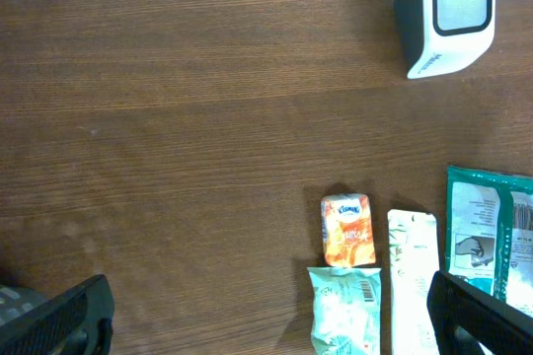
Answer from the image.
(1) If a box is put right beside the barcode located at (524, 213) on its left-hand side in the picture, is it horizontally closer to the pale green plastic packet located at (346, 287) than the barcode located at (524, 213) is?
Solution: yes
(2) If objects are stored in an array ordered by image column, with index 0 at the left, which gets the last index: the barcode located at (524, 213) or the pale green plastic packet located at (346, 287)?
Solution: the barcode
